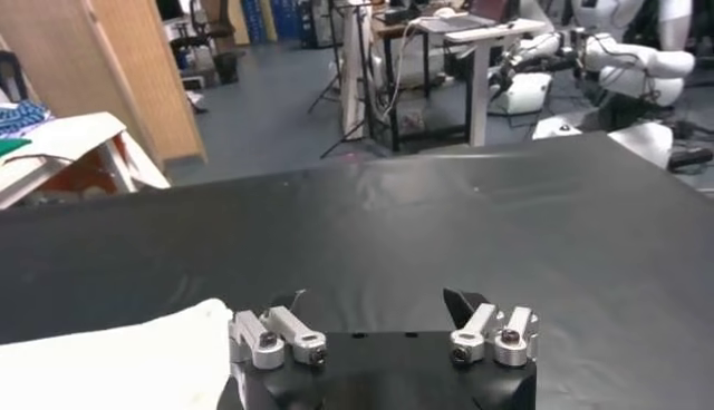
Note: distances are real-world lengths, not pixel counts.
The point at (135,274) and the point at (356,241): distance? Use a full sentence.
Answer: As the crow flies, the point at (135,274) to the point at (356,241) is 0.28 metres.
How far back from the lens is the point at (135,274)? Use a full sentence.
Answer: The point at (135,274) sits 0.45 metres from the camera.
Which is further into the scene, the point at (251,130) or the point at (356,241)? Use a full sentence.
Answer: From the camera's viewpoint, the farther of the point at (251,130) and the point at (356,241) is the point at (251,130).
checking depth order, the point at (40,33) or the point at (212,127) nearer the camera? Use a full sentence.
Answer: Between the point at (40,33) and the point at (212,127), the one closer to the camera is the point at (40,33).
depth of the point at (308,109)
Use a full sentence.
Answer: In this image, the depth of the point at (308,109) is roughly 3.42 metres.
For the log: distance between the point at (263,30) and the point at (308,109)? Use a full sentence.
Answer: Measured in 3D, the distance from the point at (263,30) to the point at (308,109) is 4.66 metres.
Tell me the distance between the camera and the point at (263,30). Use a full sentence.
Answer: In camera coordinates, the point at (263,30) has a depth of 7.08 metres.
